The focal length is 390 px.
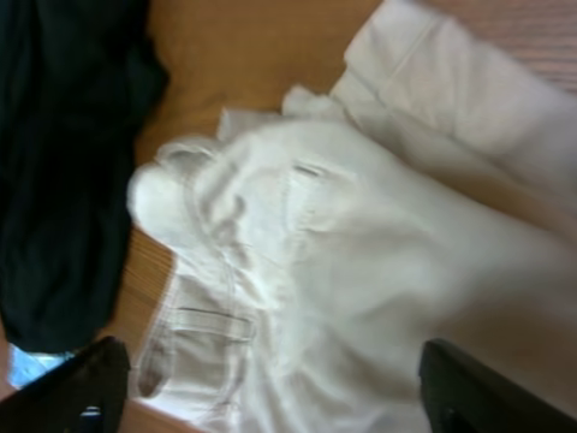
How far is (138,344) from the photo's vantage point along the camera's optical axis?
382 millimetres

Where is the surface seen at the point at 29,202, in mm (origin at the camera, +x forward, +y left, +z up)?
(370, 255, 14)

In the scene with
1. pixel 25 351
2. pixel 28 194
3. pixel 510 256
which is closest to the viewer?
pixel 510 256

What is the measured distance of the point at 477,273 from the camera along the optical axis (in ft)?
0.480

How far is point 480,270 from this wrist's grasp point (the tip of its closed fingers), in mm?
92

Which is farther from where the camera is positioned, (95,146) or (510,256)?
(95,146)

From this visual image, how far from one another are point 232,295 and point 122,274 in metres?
0.225

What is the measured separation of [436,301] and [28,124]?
41.8cm

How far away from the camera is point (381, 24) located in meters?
0.218

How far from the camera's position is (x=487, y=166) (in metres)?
0.196

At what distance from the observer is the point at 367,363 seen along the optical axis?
0.163 metres

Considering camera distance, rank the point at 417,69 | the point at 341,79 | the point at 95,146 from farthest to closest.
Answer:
1. the point at 95,146
2. the point at 341,79
3. the point at 417,69

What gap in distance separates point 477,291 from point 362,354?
5.2 cm

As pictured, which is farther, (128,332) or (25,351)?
(25,351)

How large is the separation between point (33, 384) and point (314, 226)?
124mm

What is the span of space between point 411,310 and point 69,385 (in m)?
0.123

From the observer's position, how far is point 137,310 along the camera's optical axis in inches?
14.90

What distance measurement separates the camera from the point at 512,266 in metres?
0.145

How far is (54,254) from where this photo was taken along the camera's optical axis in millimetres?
387

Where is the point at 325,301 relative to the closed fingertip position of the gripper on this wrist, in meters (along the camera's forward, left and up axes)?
(0.079, -0.020, -0.003)

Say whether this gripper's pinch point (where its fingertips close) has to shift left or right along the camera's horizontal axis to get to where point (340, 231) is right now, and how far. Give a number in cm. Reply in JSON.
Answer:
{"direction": "right", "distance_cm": 2.6}

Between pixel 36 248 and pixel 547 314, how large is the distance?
433 millimetres

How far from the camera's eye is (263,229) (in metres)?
0.187

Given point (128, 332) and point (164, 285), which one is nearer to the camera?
point (164, 285)

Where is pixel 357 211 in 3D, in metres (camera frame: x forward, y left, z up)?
(0.162, -0.028, 0.002)

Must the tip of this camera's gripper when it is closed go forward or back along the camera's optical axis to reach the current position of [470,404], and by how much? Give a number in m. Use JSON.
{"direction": "back", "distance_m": 0.022}

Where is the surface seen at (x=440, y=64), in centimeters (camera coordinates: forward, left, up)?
(20.7, -8.0, 8.0)
